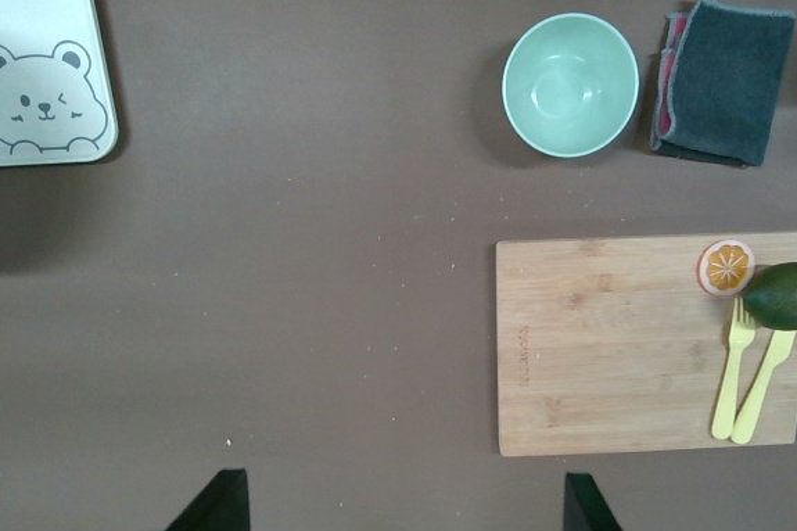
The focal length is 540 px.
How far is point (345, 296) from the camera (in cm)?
56.7
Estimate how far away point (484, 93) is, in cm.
52.1
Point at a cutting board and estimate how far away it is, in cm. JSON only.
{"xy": [611, 337], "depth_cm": 56.4}
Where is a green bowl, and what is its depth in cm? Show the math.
Pixel: (571, 70)
Endpoints: (522, 37), (617, 132)
Span in the image = √((617 − 522)² + (132 − 37)²) = 134 px
Actual span ≈ 11.9 cm
Distance from the camera = focal length × actual span ÷ span in the image = 540 × 11.9 ÷ 134 = 48.0 cm
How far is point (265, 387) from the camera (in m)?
0.590
